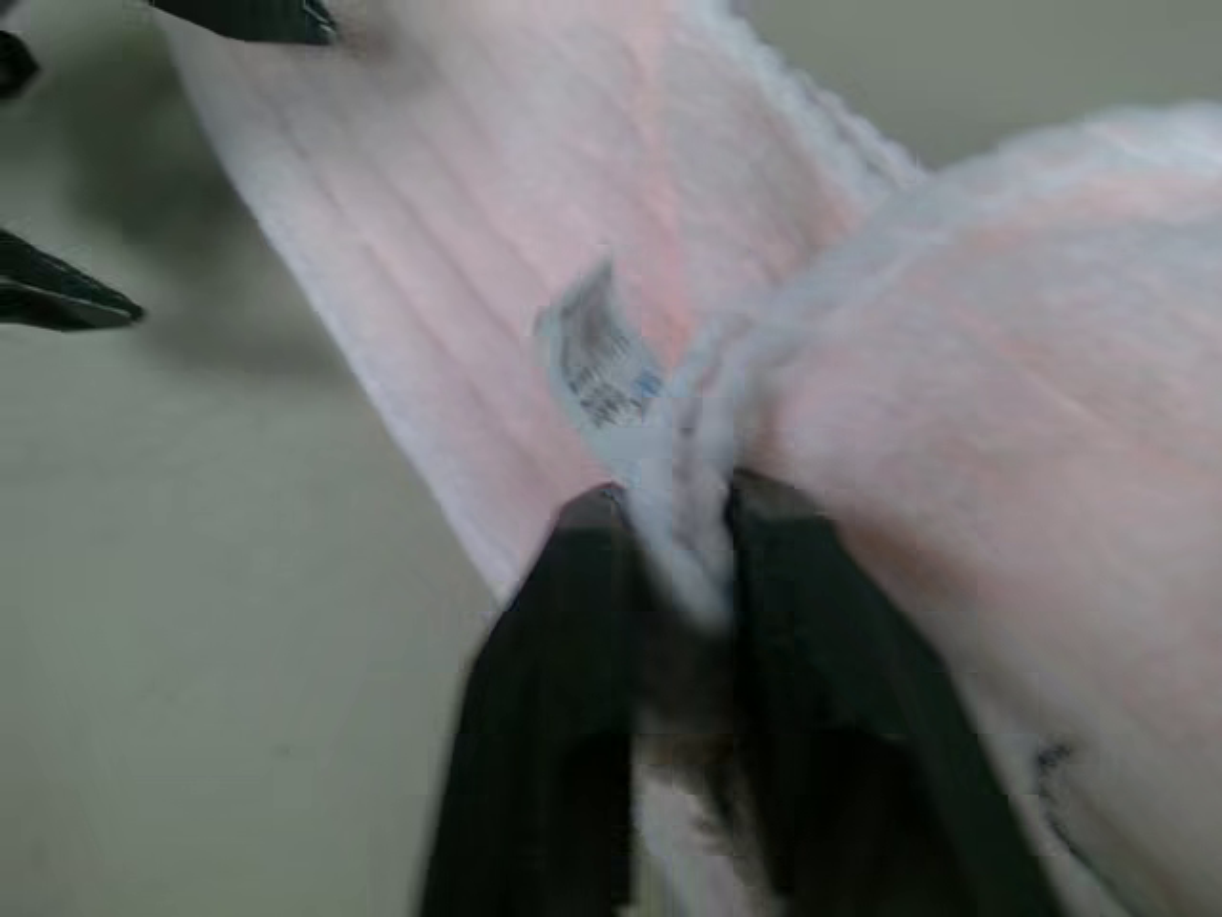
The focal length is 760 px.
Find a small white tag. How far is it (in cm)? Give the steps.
Position in the image: (604, 371)
Edge pixels: (557, 395), (650, 350)
Span in the image = √((650 - 557)² + (395 - 350)²) = 103 px
Physical span ≈ 1.5 cm
Depth = focal length × physical span / span in the image = 760 × 1.5 / 103 = 11.1 cm
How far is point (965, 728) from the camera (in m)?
0.061
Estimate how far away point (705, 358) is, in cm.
9.9
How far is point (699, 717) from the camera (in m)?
0.073
